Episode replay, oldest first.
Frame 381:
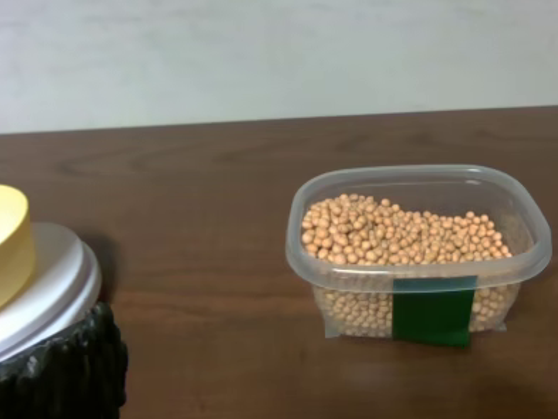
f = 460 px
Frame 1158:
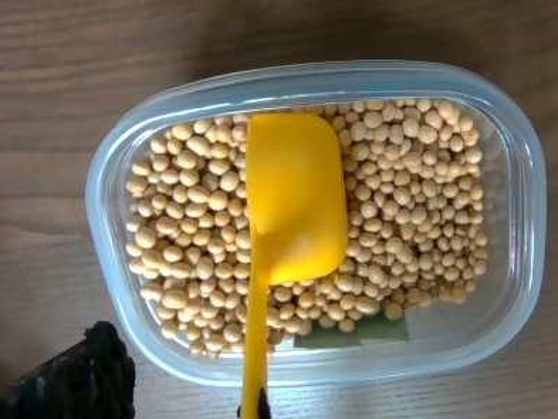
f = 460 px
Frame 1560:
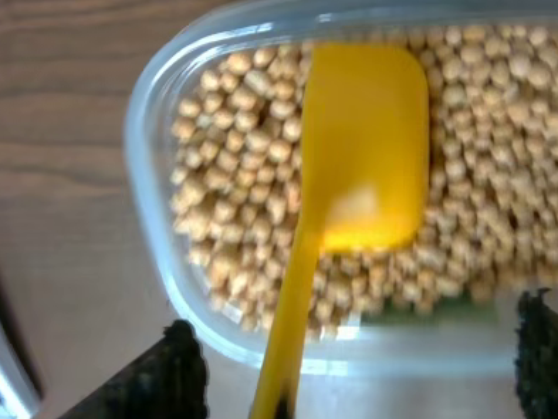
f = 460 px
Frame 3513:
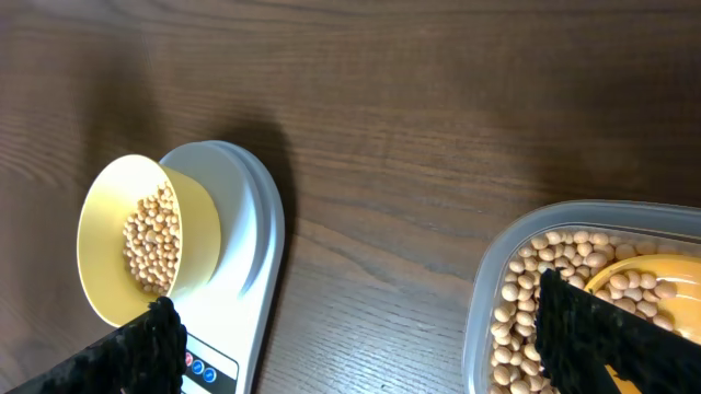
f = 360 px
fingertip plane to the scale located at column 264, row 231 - 6.1 in
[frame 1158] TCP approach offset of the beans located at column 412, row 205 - 3.7 in
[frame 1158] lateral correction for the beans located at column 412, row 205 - Right
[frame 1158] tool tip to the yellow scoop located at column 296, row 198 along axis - 2.7 in
